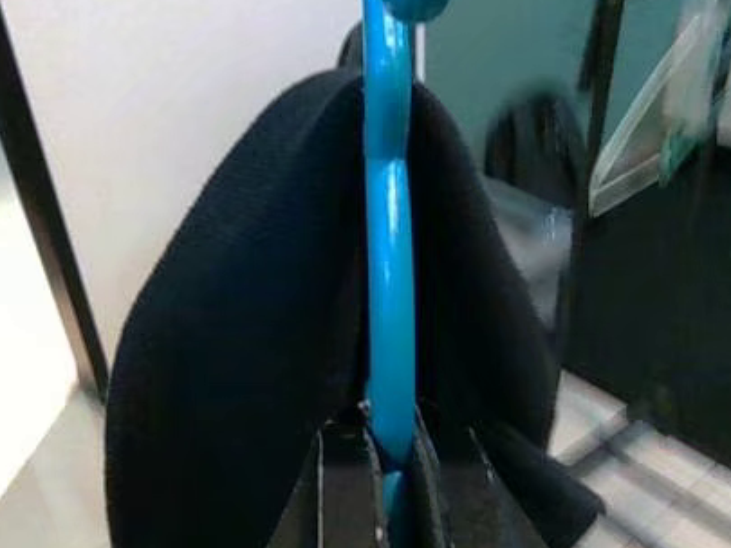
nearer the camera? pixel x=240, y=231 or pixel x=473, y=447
pixel x=473, y=447
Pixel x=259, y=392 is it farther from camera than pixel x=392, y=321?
Yes.
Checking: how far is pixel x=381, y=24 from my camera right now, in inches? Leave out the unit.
3.8
